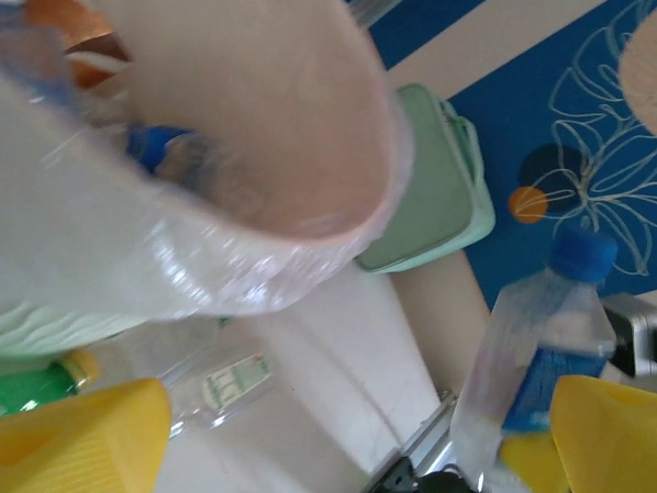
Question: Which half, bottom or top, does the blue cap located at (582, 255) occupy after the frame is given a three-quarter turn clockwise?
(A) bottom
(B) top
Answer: B

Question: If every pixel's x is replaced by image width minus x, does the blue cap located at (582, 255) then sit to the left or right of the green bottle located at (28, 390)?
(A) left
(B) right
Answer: A

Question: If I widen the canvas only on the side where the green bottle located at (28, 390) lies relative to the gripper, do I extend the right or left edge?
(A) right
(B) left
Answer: B

